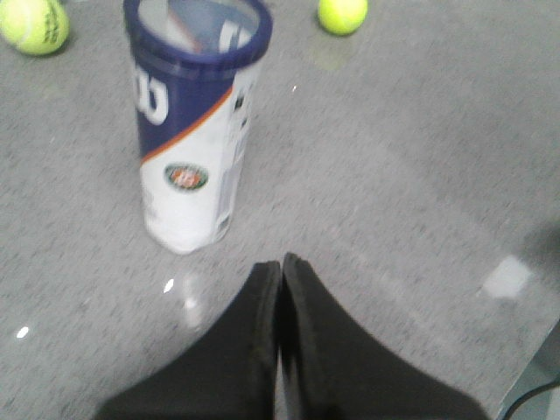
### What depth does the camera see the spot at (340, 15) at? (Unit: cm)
56.5

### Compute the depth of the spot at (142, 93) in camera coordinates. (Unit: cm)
22.9

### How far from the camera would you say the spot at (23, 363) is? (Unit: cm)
30.0

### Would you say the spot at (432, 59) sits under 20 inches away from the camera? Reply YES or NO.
NO

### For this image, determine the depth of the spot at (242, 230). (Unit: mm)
390

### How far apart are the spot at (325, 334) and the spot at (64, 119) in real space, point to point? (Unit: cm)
42.6

